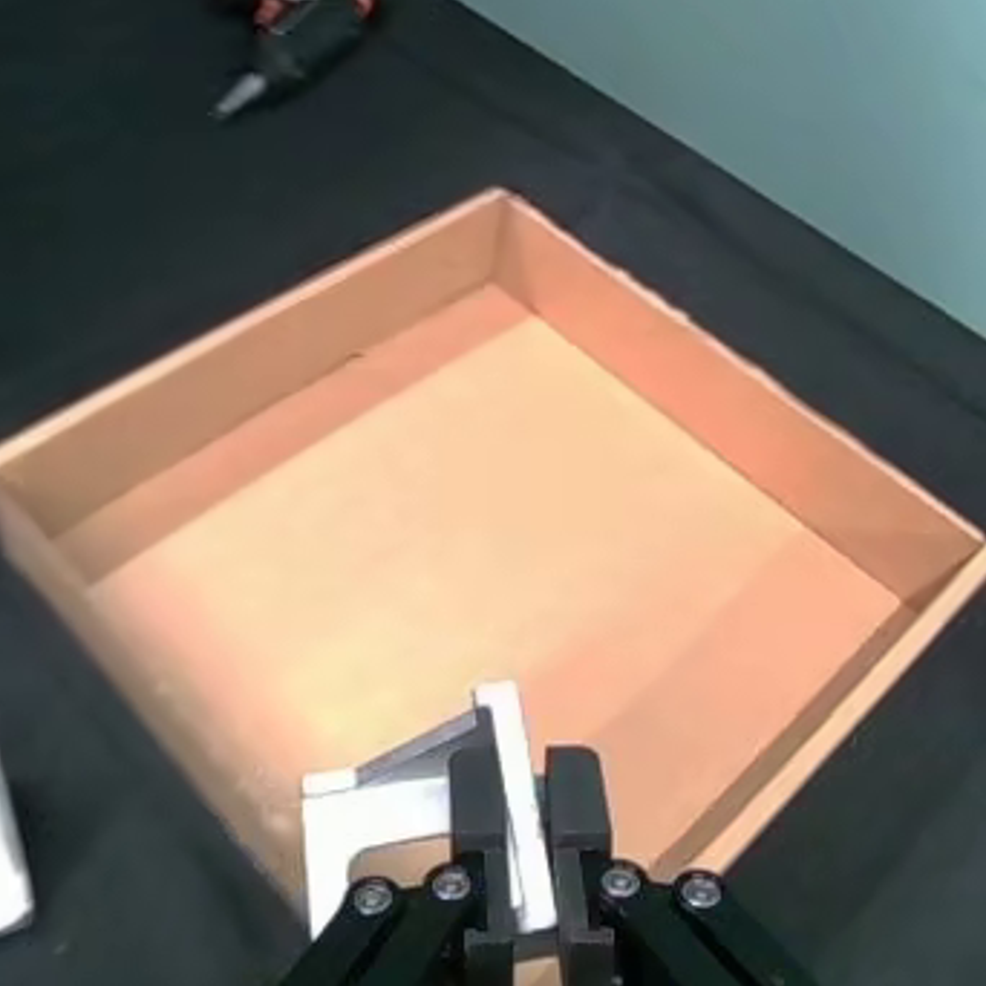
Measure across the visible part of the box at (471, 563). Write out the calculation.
Physical size ≈ 19.9 cm
Edge pixels: (220, 332), (759, 828)
Size in the image = sqrt((759 - 220)^2 + (828 - 332)^2) = 732 px
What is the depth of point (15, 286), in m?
0.399
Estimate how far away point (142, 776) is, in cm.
28.6
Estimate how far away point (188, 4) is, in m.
0.536
